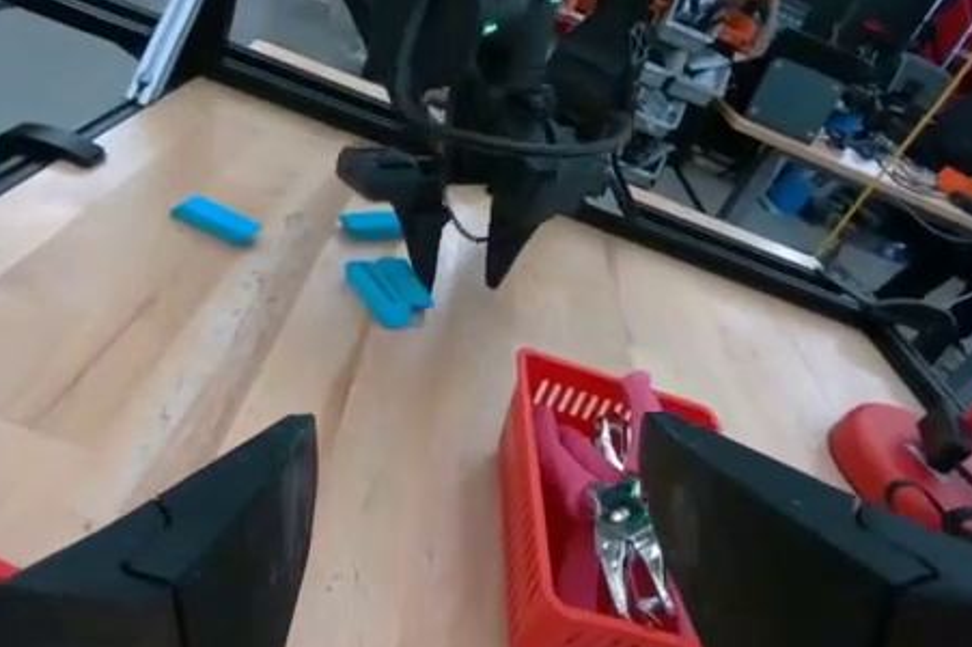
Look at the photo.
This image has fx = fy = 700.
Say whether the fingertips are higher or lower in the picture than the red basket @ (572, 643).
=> higher
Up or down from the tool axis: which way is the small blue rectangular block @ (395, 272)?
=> down
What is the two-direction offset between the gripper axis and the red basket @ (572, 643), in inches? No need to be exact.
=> right: 2, down: 5
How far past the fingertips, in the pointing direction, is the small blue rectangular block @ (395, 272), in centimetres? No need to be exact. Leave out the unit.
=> 35
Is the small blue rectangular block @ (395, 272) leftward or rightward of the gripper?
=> left
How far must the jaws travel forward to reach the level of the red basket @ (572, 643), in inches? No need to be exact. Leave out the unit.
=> 4
